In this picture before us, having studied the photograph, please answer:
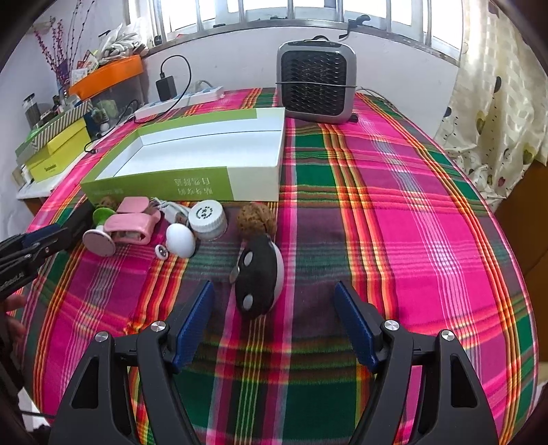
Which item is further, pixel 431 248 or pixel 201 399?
pixel 431 248

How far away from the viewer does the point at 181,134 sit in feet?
0.890

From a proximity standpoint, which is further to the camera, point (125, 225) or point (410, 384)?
point (125, 225)

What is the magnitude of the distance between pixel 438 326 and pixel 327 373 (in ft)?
0.263

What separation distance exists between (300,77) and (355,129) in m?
0.112

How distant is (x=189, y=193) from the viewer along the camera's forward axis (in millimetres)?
172

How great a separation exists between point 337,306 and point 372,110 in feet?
1.402

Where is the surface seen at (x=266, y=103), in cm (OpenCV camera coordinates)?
(-1.2, -25.7, 37.4)

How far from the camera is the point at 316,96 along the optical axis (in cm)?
24.9

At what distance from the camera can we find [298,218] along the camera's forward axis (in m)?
0.162

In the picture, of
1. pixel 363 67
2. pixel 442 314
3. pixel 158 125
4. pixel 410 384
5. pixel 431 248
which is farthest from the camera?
pixel 363 67

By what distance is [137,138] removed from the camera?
26.5 cm

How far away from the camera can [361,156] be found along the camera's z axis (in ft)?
0.711

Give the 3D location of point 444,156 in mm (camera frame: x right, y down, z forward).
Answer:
(271, -116, 235)

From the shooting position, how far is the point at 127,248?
150 mm

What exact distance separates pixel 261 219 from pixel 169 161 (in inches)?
7.05

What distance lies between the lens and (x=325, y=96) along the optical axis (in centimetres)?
24.6

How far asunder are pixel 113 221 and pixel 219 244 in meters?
0.097

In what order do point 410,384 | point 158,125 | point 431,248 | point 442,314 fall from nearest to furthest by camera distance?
point 410,384 → point 442,314 → point 431,248 → point 158,125

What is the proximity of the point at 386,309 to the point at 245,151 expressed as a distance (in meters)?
0.209

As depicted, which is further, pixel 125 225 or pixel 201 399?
pixel 125 225

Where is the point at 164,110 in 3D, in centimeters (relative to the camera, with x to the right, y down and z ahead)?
(-28.0, -30.9, 43.1)

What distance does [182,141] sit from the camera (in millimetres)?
269
